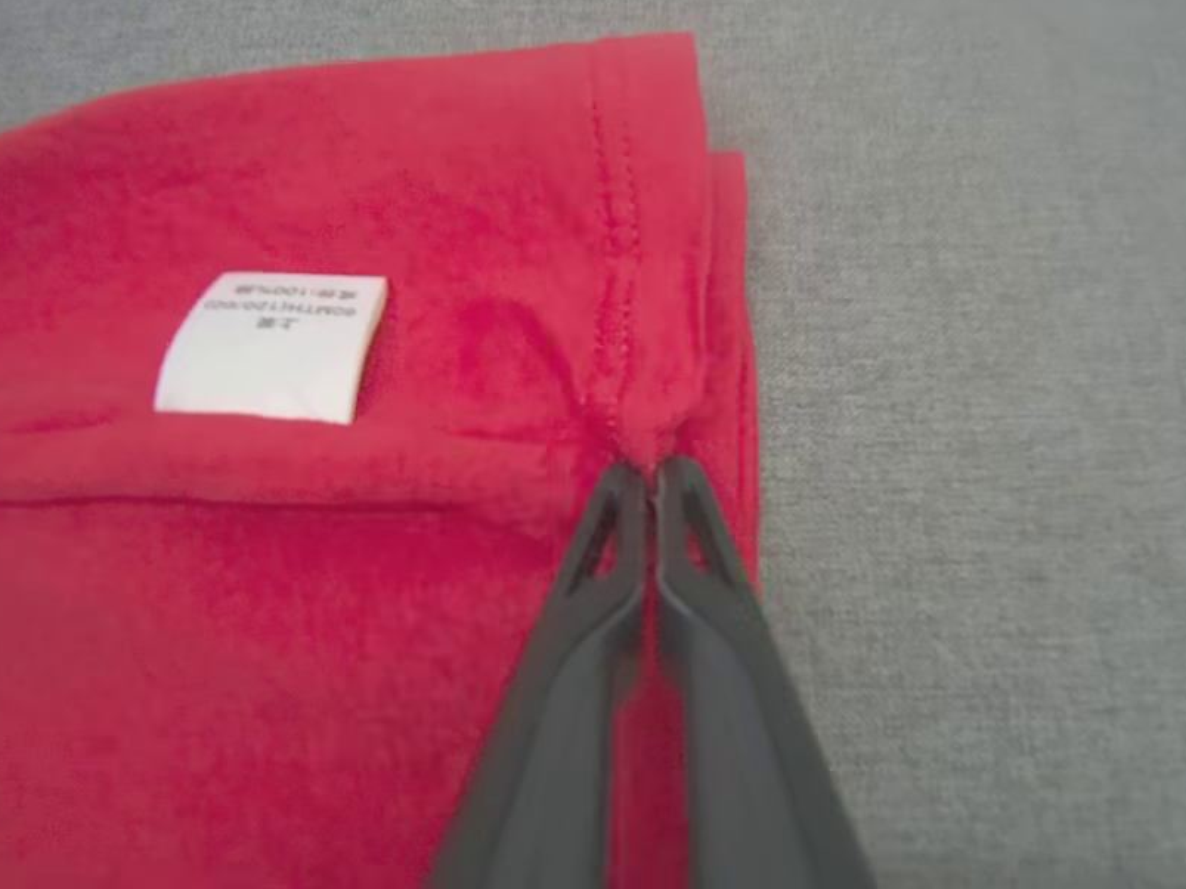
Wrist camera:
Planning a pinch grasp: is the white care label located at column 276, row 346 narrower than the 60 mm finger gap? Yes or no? yes
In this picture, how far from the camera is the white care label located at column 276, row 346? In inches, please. 4.1
